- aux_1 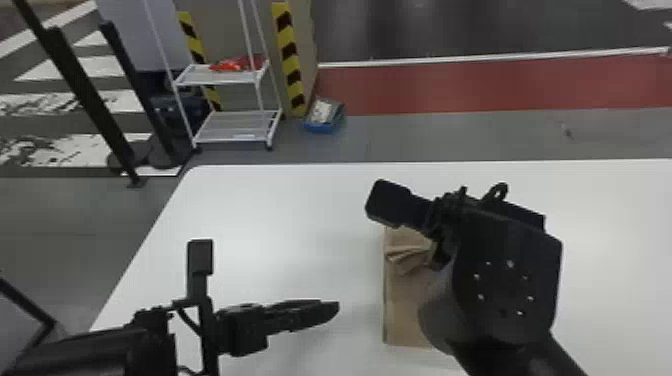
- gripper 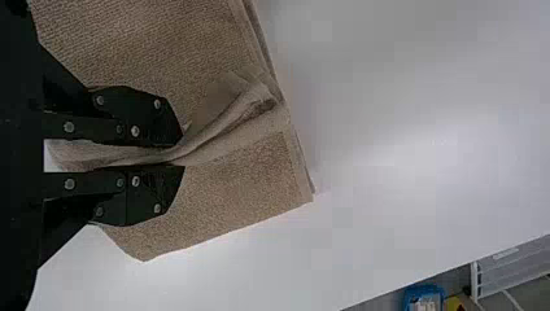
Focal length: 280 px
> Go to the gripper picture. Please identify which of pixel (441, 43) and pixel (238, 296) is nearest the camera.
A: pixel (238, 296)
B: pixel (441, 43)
B
